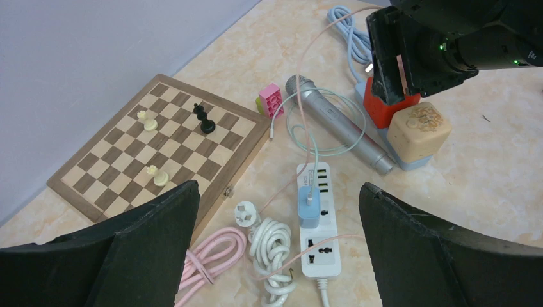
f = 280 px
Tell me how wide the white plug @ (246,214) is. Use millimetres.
That'd be about 31 millimetres.

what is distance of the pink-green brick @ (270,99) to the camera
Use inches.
The depth is 18.2 inches.

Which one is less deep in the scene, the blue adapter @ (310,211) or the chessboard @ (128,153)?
That would be the blue adapter.

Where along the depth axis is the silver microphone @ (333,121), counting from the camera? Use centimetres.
The silver microphone @ (333,121) sits about 44.7 centimetres away.

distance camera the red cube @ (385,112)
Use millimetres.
That's 405 millimetres.

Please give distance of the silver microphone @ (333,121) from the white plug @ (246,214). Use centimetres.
Best guess: 20.3 centimetres.

